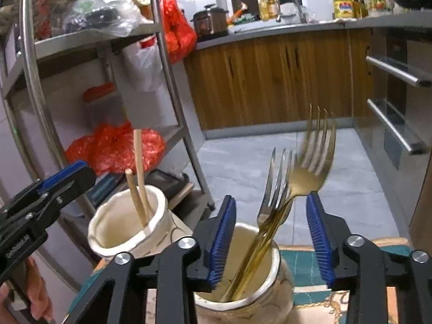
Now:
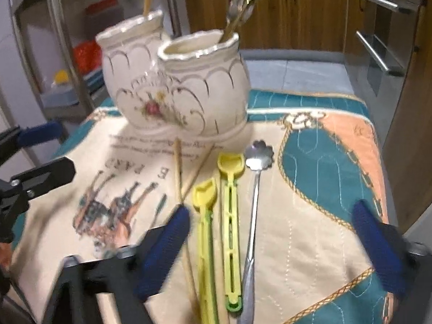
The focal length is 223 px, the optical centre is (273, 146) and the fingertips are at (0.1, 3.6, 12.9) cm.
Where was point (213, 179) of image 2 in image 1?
out of view
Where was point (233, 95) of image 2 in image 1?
[280, 316]
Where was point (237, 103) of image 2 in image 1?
[283, 315]
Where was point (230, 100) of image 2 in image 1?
[278, 320]
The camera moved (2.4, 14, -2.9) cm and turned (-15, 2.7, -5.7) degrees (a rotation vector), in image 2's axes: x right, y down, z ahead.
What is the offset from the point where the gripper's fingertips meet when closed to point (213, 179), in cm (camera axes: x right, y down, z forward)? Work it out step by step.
Match in image 1: out of view, so can't triangulate
Estimated depth ≈ 17.8 cm
Right of the camera ≈ -4.9 cm
Down from the camera ≈ 2.8 cm
Offset = (right, down, depth) - fingertips = (-4.9, 2.8, 17.8) - (0.1, 3.6, 12.9) = (-5.0, -0.8, 4.9) cm
Between the fingers? no
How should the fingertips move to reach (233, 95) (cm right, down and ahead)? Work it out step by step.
Match in image 1: (280, 316)
Lens distortion: too large to triangulate
Estimated depth ≈ 19.8 cm
Right of the camera = (x - centre x) * depth / focal length = (233 - 273) * 19.8 / 223 = -3.6 cm
Down from the camera = (y - centre y) * depth / focal length = (95 - 146) * 19.8 / 223 = -4.5 cm
Offset = (right, down, depth) - fingertips = (-3.6, -4.5, 19.8) - (0.1, 3.6, 12.9) = (-3.7, -8.1, 6.9) cm
Between the fingers? no
